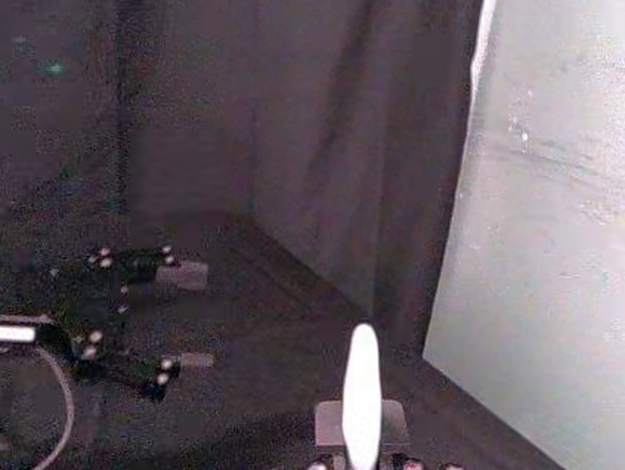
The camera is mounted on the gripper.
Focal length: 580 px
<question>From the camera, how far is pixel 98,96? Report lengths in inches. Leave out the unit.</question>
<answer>28.7</answer>
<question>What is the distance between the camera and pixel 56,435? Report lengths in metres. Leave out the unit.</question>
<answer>0.413</answer>
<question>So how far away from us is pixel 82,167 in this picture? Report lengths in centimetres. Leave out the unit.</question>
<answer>75.8</answer>
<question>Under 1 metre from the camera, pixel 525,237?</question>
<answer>yes</answer>
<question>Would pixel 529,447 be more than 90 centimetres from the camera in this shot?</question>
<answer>no</answer>
